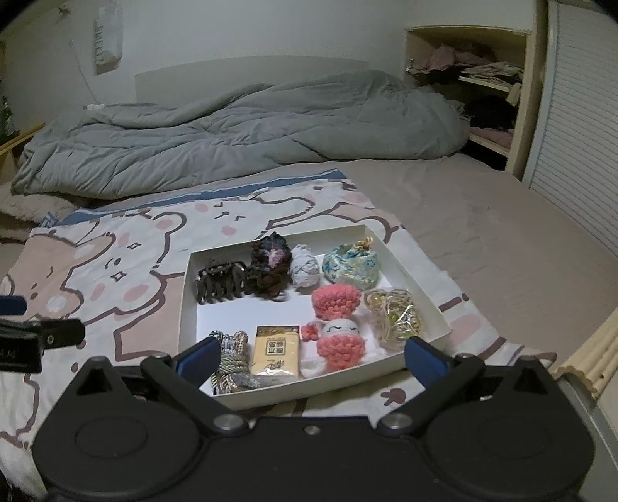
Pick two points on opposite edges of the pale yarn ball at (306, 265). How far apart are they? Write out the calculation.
Actual size: about 4.3 cm
Endpoints: (290, 266), (319, 265)
Size in pixels = sqrt((319 - 290)^2 + (266 - 265)^2) = 29 px
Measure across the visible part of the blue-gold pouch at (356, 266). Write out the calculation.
Actual size: about 9.0 cm
Endpoints: (323, 275), (378, 261)
Size in pixels = sqrt((378 - 323)^2 + (275 - 261)^2) = 57 px
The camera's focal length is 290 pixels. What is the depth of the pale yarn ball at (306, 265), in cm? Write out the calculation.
Depth = focal length * actual size / size in pixels = 290 * 4.3 / 29 = 43.0 cm
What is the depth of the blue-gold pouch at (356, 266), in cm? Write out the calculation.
Depth = focal length * actual size / size in pixels = 290 * 9.0 / 57 = 45.8 cm
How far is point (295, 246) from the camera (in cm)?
49.4
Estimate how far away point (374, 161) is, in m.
0.946
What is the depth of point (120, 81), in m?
0.895
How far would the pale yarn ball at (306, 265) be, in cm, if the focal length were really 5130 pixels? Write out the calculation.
Depth = focal length * actual size / size in pixels = 5130 * 4.3 / 29 = 760.7 cm
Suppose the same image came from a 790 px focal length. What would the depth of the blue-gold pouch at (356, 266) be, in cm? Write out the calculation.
Depth = focal length * actual size / size in pixels = 790 * 9.0 / 57 = 124.7 cm
